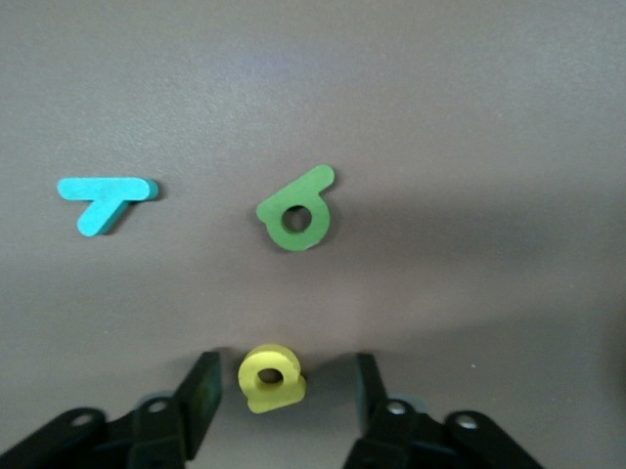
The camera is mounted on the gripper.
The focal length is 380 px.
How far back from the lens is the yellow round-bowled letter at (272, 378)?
The yellow round-bowled letter at (272, 378) appears at a camera distance of 6.3 inches.
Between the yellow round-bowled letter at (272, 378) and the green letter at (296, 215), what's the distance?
A string stretched from the yellow round-bowled letter at (272, 378) to the green letter at (296, 215) would measure 2.7 inches.
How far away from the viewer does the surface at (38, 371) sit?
Measured from the camera, the surface at (38, 371) is 6.4 inches away.
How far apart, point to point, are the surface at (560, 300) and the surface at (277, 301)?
Going straight from the surface at (560, 300) to the surface at (277, 301) covers 4.5 inches.
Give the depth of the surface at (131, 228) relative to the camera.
The distance from the camera to the surface at (131, 228) is 6.0 inches.
